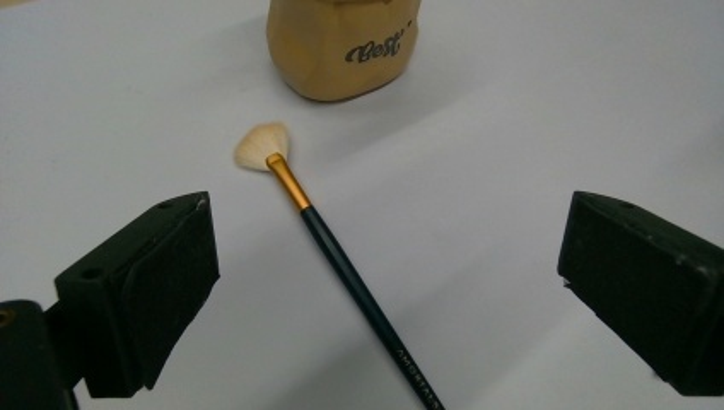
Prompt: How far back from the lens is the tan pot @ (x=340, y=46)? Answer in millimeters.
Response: 176 mm

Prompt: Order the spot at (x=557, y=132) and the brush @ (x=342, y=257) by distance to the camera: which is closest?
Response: the brush @ (x=342, y=257)

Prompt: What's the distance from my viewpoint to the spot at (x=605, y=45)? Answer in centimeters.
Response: 25.5 cm

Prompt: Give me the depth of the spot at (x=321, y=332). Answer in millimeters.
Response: 146 mm

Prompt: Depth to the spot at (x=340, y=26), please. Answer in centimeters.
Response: 16.8 cm

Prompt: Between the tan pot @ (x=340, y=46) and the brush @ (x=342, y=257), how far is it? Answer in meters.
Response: 0.099 m

